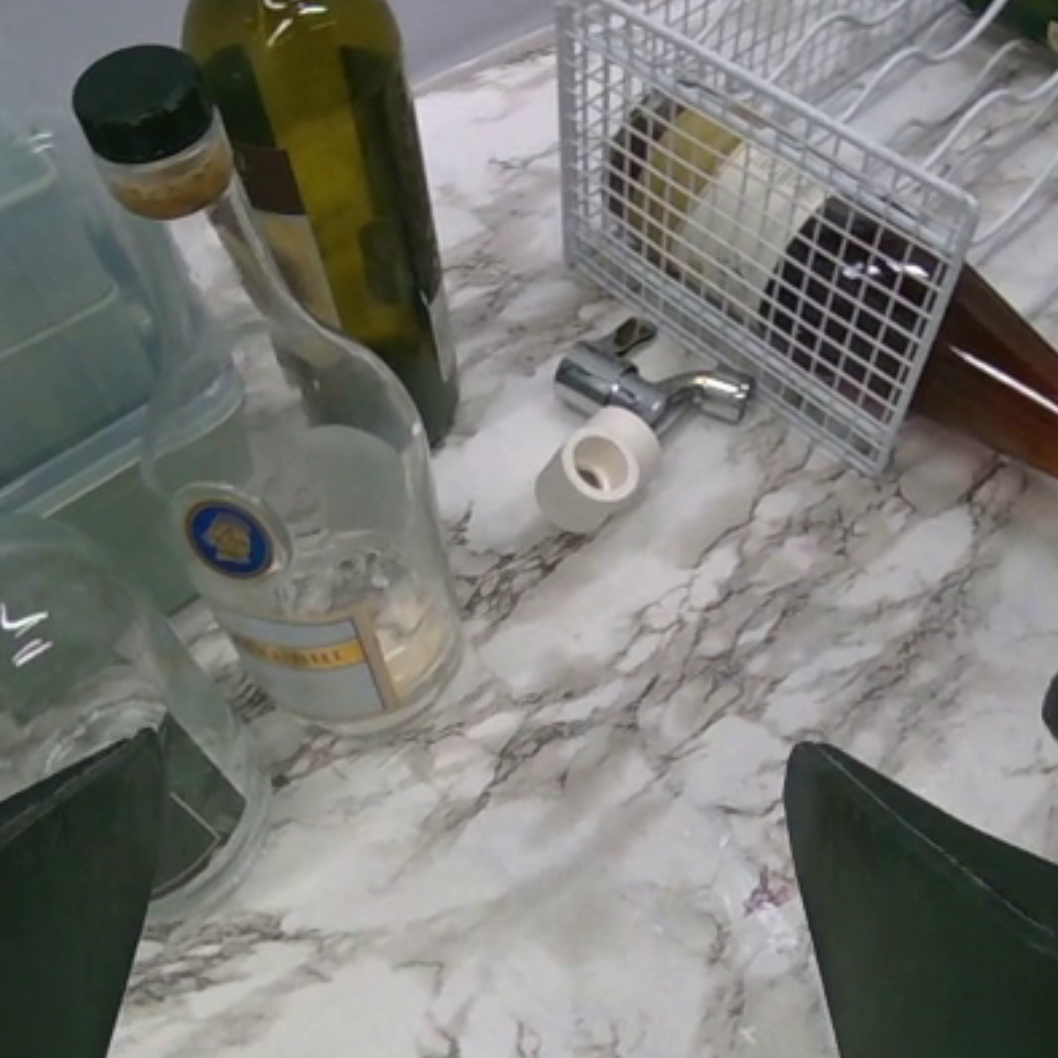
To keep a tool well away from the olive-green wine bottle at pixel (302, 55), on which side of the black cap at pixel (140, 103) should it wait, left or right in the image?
left
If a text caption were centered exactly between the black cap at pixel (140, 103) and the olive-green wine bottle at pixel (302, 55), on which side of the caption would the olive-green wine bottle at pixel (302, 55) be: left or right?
right
